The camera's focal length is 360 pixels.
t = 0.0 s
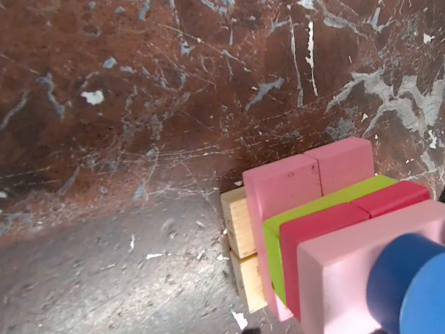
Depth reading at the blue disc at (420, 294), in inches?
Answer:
3.6 inches or so.
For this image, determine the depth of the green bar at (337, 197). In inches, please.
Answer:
It's about 5.5 inches away.
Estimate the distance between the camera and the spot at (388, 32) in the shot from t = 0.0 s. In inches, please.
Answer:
The spot at (388, 32) in the shot from t = 0.0 s sits about 6.9 inches away.
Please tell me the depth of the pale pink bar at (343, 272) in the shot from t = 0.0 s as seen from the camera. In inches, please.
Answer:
4.0 inches or so.
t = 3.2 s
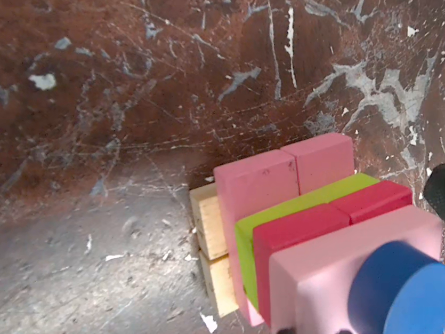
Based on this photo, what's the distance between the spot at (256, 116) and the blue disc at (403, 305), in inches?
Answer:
Looks like 3.8 inches.
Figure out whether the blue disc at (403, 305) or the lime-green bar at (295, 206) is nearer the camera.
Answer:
The blue disc is closer to the camera.
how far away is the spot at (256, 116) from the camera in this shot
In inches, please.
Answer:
It's roughly 6.3 inches from the lens.
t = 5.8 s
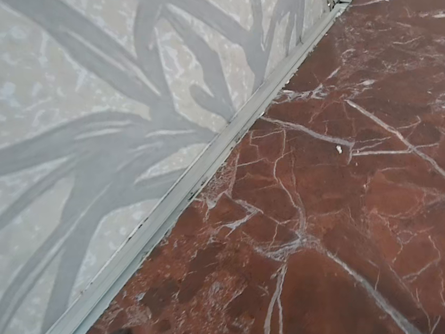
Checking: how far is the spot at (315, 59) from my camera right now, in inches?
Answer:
Close to 15.7 inches.
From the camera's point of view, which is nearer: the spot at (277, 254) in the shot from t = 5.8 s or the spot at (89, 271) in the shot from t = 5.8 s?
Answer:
That's the spot at (277, 254) in the shot from t = 5.8 s.
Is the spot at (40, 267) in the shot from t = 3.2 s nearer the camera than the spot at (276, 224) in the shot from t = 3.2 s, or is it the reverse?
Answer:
Closer: the spot at (276, 224) in the shot from t = 3.2 s
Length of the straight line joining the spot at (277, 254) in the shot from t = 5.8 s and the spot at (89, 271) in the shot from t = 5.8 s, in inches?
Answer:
7.7 inches
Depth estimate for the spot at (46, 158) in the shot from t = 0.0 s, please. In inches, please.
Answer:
Maybe 5.8 inches.
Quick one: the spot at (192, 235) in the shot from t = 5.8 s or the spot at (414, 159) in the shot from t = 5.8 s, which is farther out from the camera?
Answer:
The spot at (192, 235) in the shot from t = 5.8 s is the more distant one.
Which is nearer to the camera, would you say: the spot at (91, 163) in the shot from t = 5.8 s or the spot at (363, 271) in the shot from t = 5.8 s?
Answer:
The spot at (363, 271) in the shot from t = 5.8 s is in front.
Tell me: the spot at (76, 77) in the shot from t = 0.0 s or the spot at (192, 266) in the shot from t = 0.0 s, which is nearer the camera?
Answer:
The spot at (76, 77) in the shot from t = 0.0 s.
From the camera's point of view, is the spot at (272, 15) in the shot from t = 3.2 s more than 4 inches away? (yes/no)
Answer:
Yes
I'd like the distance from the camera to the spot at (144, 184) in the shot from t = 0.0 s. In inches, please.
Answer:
The spot at (144, 184) in the shot from t = 0.0 s sits about 6.2 inches away.
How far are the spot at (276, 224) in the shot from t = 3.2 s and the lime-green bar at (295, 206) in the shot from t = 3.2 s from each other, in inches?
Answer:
That's roughly 0.7 inches.
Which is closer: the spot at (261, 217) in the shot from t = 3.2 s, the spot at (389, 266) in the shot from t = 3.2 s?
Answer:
The spot at (389, 266) in the shot from t = 3.2 s is closest.
